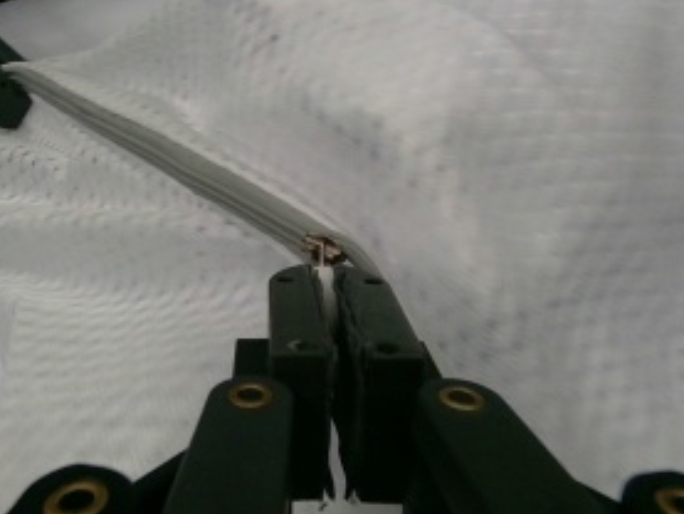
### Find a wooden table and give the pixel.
I can't find the wooden table in this picture.

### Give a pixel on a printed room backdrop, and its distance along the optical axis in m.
I don't see any printed room backdrop in this image.

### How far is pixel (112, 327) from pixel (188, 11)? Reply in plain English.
~0.111 m

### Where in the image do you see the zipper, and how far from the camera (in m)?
(171, 159), 0.162 m

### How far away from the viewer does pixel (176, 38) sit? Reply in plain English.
Approximately 0.185 m.

